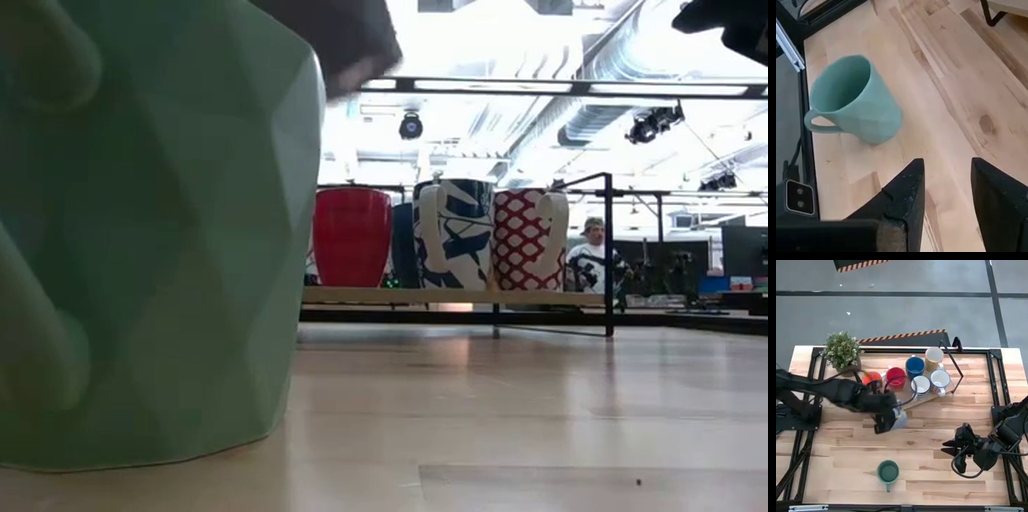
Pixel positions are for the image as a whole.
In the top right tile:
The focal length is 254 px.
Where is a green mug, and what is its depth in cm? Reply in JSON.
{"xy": [859, 101], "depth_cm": 28.0}
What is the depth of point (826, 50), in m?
0.544
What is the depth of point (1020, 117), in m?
0.301
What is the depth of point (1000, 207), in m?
0.073
